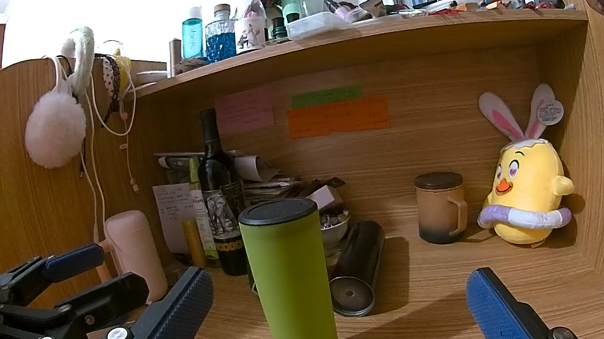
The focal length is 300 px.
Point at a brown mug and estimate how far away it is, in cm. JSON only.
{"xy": [443, 211], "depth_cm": 49.3}
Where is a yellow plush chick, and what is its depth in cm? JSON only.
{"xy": [521, 209], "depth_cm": 39.7}
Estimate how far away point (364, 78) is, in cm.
55.9
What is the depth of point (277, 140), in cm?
63.5
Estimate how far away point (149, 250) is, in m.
0.41
